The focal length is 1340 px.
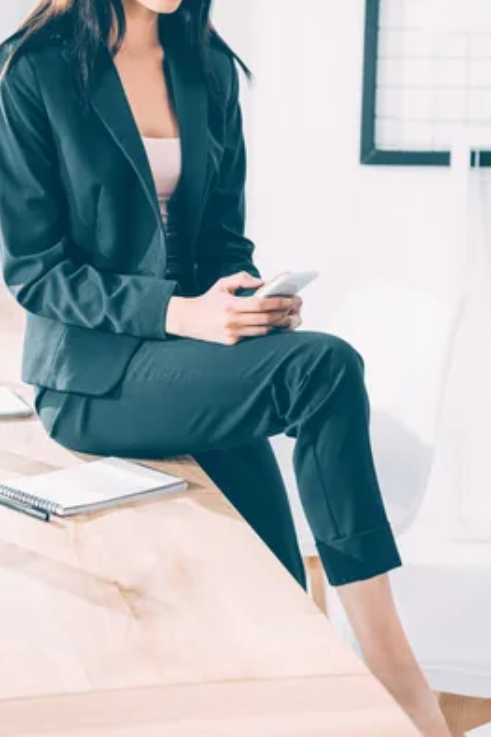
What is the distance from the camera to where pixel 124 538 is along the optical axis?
1464 millimetres

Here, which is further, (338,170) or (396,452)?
(338,170)

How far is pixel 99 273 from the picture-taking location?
6.28 ft

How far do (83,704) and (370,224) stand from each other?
2910mm

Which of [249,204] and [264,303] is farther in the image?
[249,204]

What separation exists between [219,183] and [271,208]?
1.71 m

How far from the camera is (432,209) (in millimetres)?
3837

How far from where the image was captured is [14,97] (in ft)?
6.21

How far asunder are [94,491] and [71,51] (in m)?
0.70

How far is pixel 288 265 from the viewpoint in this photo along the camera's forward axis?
3907 mm

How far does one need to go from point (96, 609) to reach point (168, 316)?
2.12 ft

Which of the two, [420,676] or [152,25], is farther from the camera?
[152,25]

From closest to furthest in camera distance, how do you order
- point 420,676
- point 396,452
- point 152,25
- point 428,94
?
1. point 420,676
2. point 152,25
3. point 396,452
4. point 428,94

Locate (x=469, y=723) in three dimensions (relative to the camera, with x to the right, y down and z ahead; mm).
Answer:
(439, 694, 2678)

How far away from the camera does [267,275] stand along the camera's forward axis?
386 cm

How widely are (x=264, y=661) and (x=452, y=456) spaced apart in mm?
2814

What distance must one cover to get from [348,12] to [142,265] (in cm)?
204

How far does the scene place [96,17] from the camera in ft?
6.40

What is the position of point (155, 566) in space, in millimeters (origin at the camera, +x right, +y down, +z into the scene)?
(-92, 202, 1380)

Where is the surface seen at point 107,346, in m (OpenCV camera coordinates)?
(-0.19, -0.03, 1.88)

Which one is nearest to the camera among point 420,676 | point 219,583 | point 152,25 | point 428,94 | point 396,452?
point 219,583

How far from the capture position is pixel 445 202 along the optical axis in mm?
3827

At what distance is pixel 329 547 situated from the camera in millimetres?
1696
